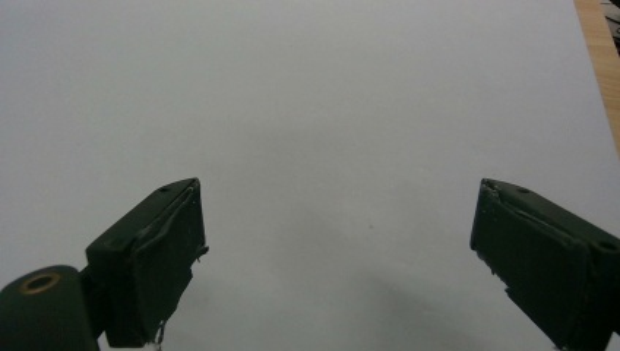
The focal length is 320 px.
(1) Estimate the camera's range to the surface at (297, 133). I need it in inches.
Solution: 6.5 inches
(2) Estimate the camera's range to the surface at (253, 310). I need it in inches.
Solution: 4.6 inches
(3) Estimate the camera's range to the surface at (316, 321). I need it in inches.
Solution: 4.6 inches
(4) Estimate the camera's range to the surface at (31, 75). I need it in inches.
Solution: 7.4 inches
(5) Estimate the camera's range to the surface at (487, 35). I need it in inches.
Solution: 8.9 inches
(6) Estimate the camera's range to the surface at (554, 218). I need it in inches.
Solution: 2.7 inches
(7) Camera-to-surface at (540, 127) range, in inches?
Solution: 7.0 inches
